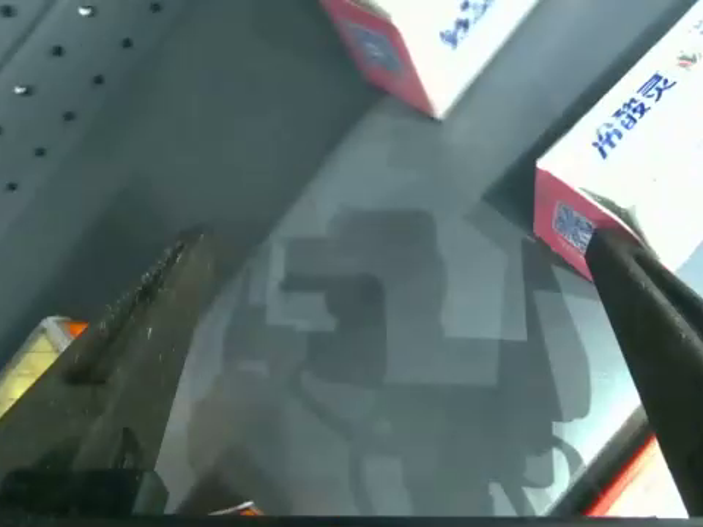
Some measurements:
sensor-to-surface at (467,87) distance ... 195 mm
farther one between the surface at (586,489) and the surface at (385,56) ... the surface at (385,56)
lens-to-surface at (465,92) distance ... 195 mm
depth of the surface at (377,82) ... 208 mm
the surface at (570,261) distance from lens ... 162 mm
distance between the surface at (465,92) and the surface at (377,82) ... 39 mm
